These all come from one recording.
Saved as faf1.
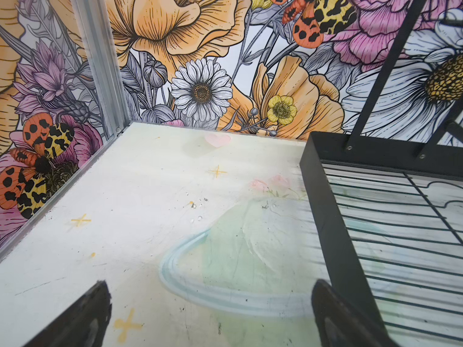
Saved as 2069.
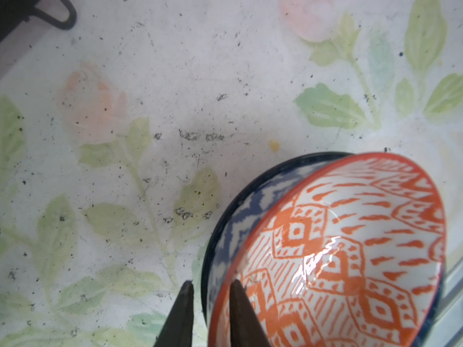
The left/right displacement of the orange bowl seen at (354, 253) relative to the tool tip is 0.09 m right.
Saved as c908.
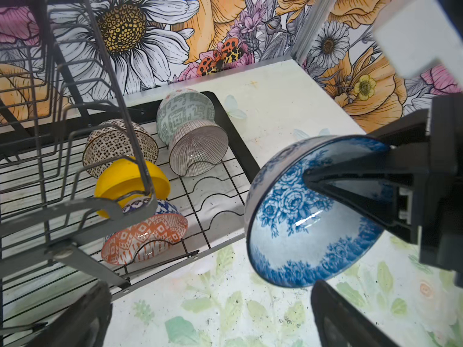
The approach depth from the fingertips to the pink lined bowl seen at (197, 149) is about 0.33 m.
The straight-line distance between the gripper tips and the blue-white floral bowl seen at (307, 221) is 0.13 m.
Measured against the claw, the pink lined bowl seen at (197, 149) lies left.
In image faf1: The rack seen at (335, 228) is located 0.15 m from the end effector's fingertips.
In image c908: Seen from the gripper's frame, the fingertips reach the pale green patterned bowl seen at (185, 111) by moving 0.05 m left, 0.01 m up and 0.38 m forward.
